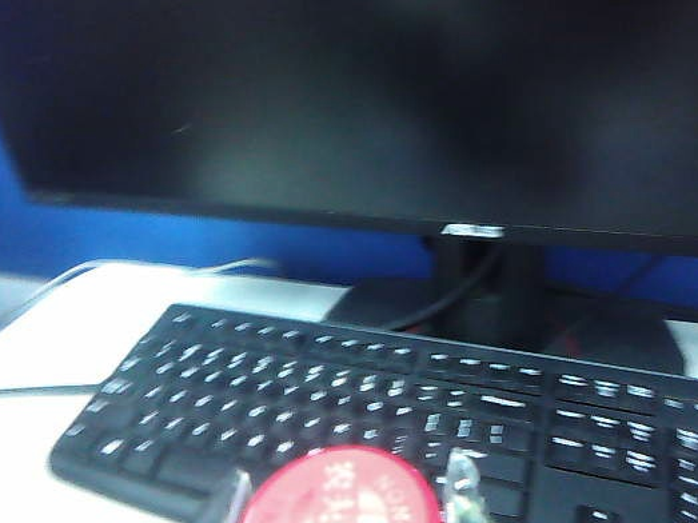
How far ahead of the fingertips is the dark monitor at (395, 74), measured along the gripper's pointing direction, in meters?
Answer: Roughly 0.234 meters ahead of the tips.
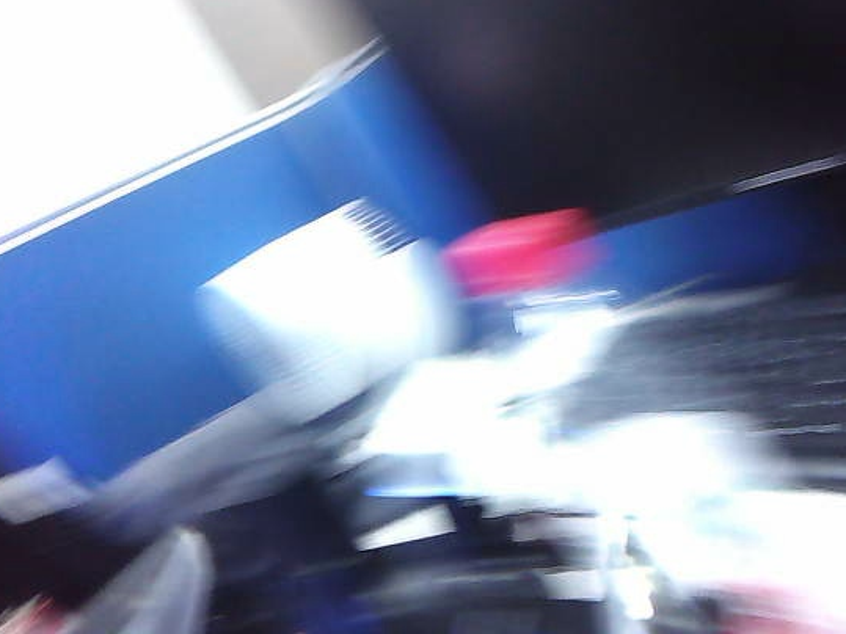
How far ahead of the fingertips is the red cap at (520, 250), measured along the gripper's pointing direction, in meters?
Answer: Roughly 0.136 meters ahead of the tips.
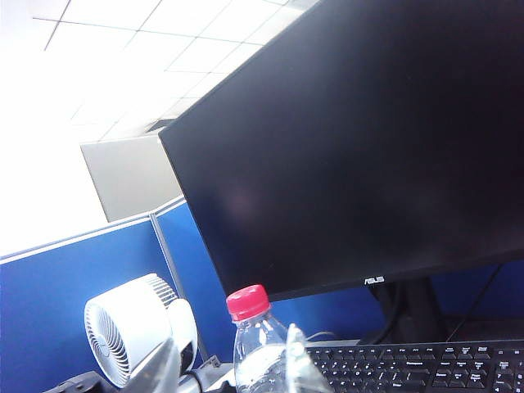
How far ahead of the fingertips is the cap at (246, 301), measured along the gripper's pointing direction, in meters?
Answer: Roughly 0.122 meters ahead of the tips.
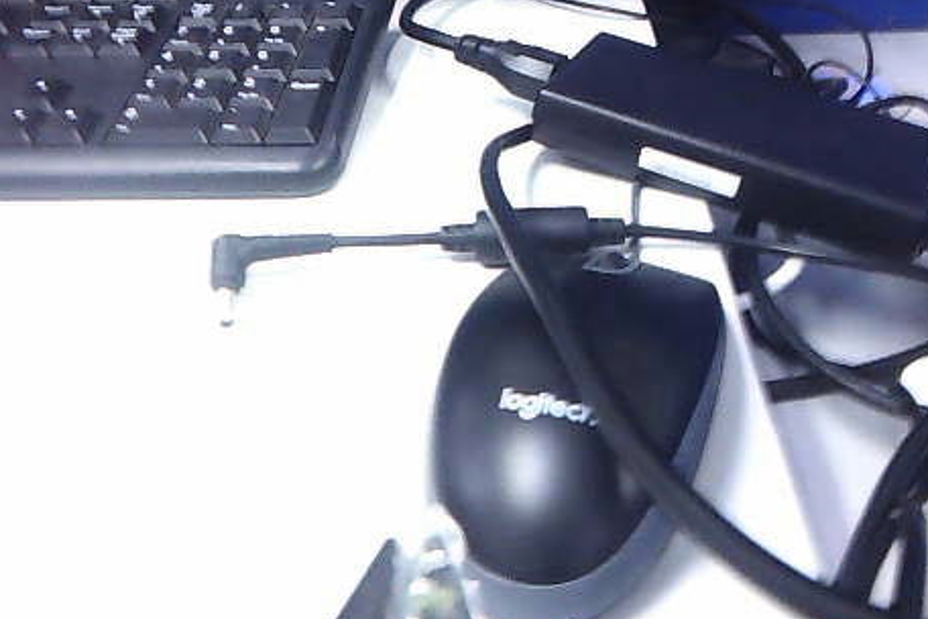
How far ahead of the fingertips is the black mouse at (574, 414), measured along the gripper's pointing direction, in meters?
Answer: Roughly 0.070 meters ahead of the tips.
